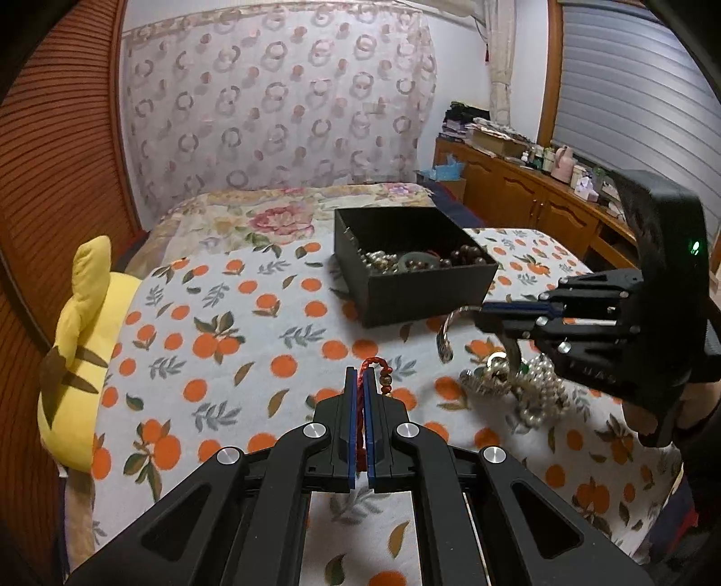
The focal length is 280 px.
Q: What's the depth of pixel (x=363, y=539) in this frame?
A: about 11.6 cm
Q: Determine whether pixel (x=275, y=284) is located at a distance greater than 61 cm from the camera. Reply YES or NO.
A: NO
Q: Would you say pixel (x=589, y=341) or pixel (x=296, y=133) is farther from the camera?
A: pixel (x=296, y=133)
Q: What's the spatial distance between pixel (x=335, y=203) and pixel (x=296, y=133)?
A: about 97.7 cm
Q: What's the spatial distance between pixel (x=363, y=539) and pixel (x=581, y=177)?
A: about 184.1 cm
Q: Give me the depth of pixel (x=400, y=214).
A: about 30.9 cm
